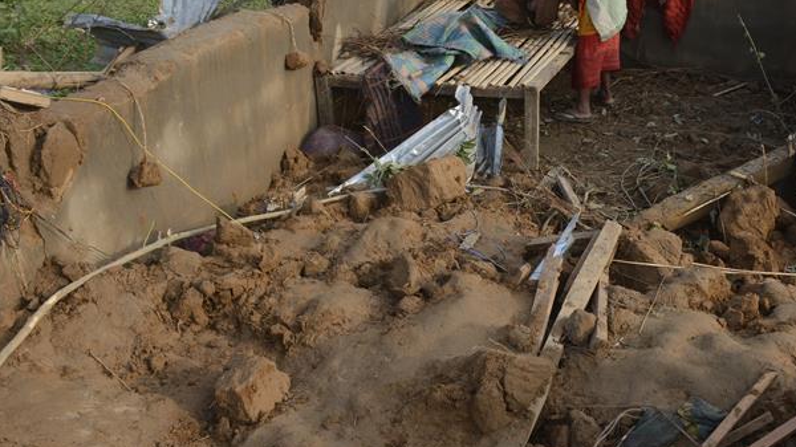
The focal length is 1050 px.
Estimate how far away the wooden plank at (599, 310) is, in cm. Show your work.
Opposite edges: (602, 273), (598, 348)
Physical size ≈ 29.0 cm
Apparent size = √((602 − 598)² + (348 − 273)²) = 75 px
Distance from the camera = focal length × physical size ÷ apparent size = 1050 × 29.0 ÷ 75 = 406.0 cm
